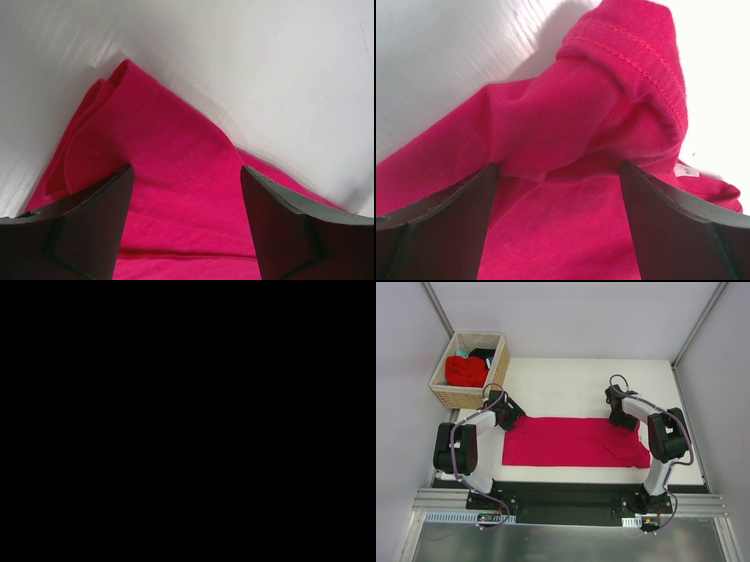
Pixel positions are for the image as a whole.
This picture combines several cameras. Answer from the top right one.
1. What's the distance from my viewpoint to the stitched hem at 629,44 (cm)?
10.9 centimeters
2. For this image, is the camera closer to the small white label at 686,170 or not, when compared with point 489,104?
no
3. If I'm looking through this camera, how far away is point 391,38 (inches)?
4.6 inches
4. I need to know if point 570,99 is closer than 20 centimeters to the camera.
yes
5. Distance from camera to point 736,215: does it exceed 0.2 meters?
no
